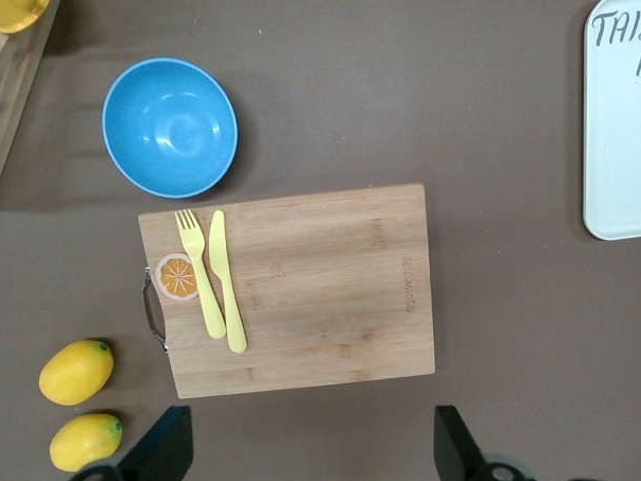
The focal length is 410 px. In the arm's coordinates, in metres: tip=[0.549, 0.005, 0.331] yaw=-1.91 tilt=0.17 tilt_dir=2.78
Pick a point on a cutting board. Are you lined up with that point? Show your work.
Cutting board: at (330, 265)
Spot straight below the gripper: (331, 241)
Error right in the image ≈ -0.001 m
Error up in the image ≈ -0.029 m
Image right, in the arm's axes = (cos(yaw), sin(yaw)) = (cos(-1.91), sin(-1.91)) = (-0.333, -0.943)
Image up, in the arm's axes = (-sin(yaw), cos(yaw)) = (0.943, -0.333)
Move = error right · image right + error up · image up = -0.001 · (-0.333, -0.943) + (-0.029) · (0.943, -0.333) = (-0.027, 0.011) m
New position = tip + move = (0.549, 0.005) + (-0.027, 0.011) = (0.522, 0.016) m
Length of the move = √((-0.027)² + 0.011²) = 0.029 m
Lined up (within 0.02 m)? 0.029 ≥ 0.02, so no
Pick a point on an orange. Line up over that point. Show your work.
Orange: at (177, 284)
Spot straight below the gripper: (331, 241)
Error right in the image ≈ -0.182 m
Error up in the image ≈ -0.045 m
Image right, in the arm's axes = (cos(yaw), sin(yaw)) = (cos(-1.91), sin(-1.91)) = (-0.333, -0.943)
Image up, in the arm's axes = (-sin(yaw), cos(yaw)) = (0.943, -0.333)
Move = error right · image right + error up · image up = -0.182 · (-0.333, -0.943) + (-0.045) · (0.943, -0.333) = (0.018, 0.187) m
New position = tip + move = (0.549, 0.005) + (0.018, 0.187) = (0.567, 0.192) m
Length of the move = √(0.018² + 0.187²) = 0.188 m
Lined up to begin with (within 0.02 m)? 0.188 ≥ 0.02, so no
